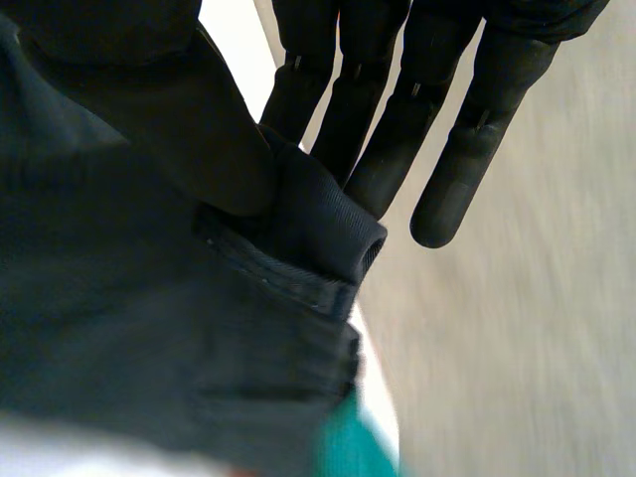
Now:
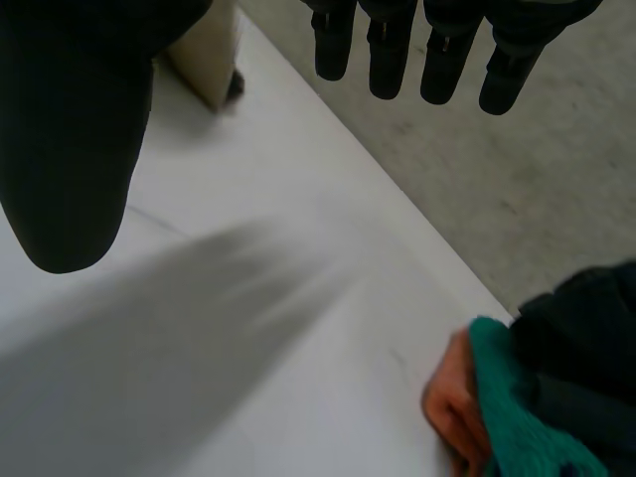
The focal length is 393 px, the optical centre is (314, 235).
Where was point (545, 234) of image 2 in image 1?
[442, 330]
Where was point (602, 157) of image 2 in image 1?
[513, 283]
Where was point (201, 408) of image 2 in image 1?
out of view
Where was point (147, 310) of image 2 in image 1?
out of view
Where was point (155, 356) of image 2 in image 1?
out of view
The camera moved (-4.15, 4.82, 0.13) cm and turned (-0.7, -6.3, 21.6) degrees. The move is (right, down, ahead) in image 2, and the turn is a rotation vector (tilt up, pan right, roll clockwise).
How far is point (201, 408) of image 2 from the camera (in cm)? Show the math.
Same point in image 1: out of view, so can't triangulate
Estimated depth: about 17.8 cm
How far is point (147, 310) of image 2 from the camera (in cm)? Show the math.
Same point in image 1: out of view, so can't triangulate
Estimated depth: about 19.2 cm
